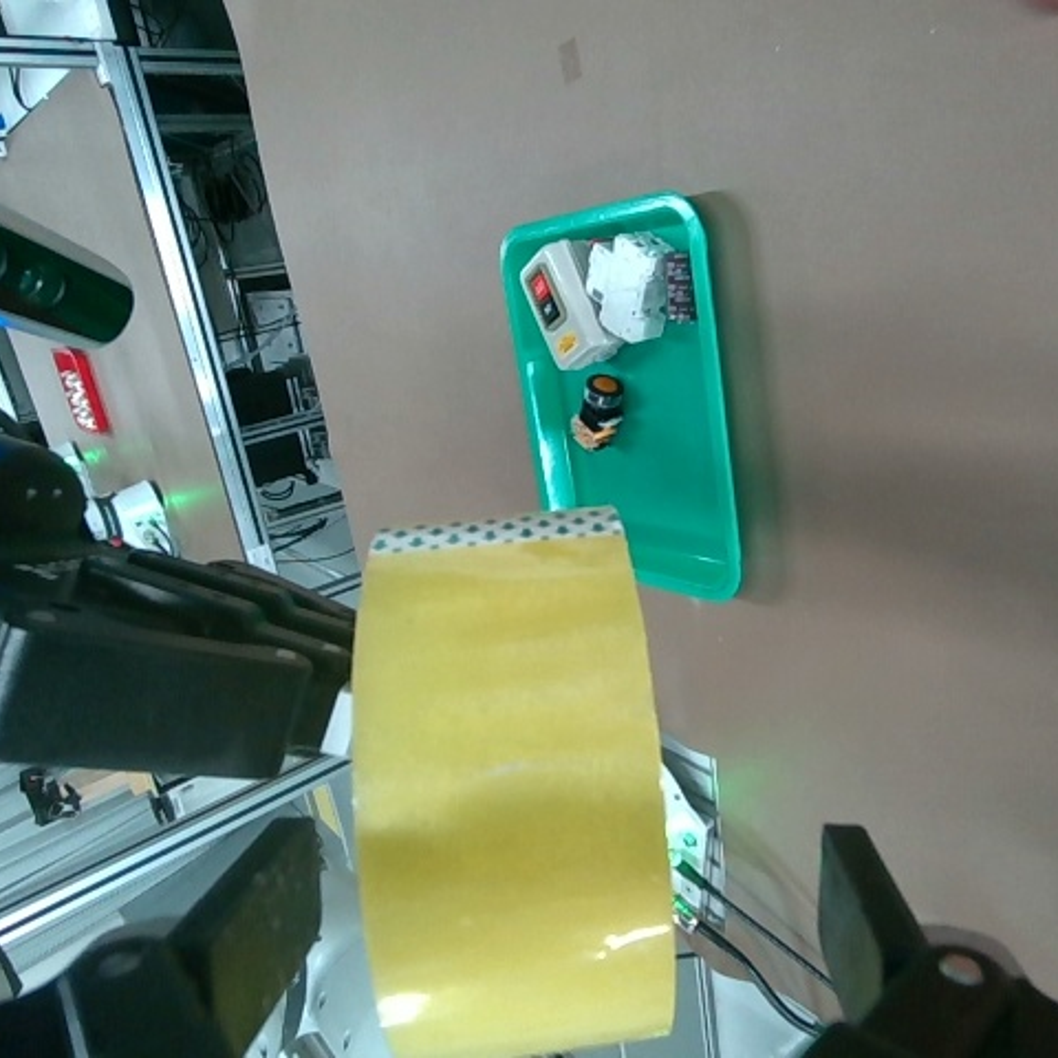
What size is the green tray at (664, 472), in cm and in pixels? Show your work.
Actual span ≈ 33.4 cm
Edge pixels: (599, 208), (641, 581)
Span in pixels = sqrt((641 - 599)^2 + (581 - 208)^2) = 375 px
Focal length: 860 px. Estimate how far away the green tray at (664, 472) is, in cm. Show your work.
Distance = focal length * actual span / span in pixels = 860 * 33.4 / 375 = 76.6 cm
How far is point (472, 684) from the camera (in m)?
0.145
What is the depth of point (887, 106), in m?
0.525
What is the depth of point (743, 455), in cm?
70.3
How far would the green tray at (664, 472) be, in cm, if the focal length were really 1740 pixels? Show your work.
Distance = focal length * actual span / span in pixels = 1740 * 33.4 / 375 = 155.0 cm
